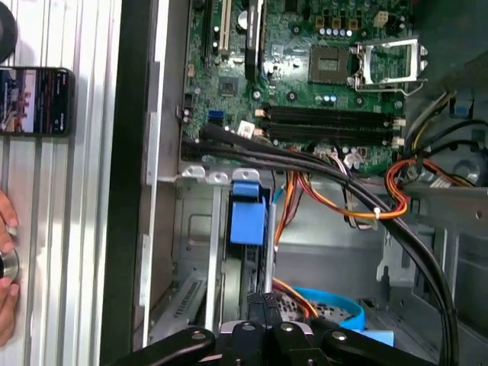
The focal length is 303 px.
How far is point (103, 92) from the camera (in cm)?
35.7
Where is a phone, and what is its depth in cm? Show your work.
Pixel: (34, 101)
Edge pixels: (37, 67), (37, 134)
Size in the image = 134 - 67 = 67 px
True size ~ 7.7 cm
Depth = focal length * true size / size in the image = 303 * 7.7 / 67 = 34.8 cm
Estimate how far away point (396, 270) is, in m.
0.293
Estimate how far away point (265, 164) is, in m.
0.265
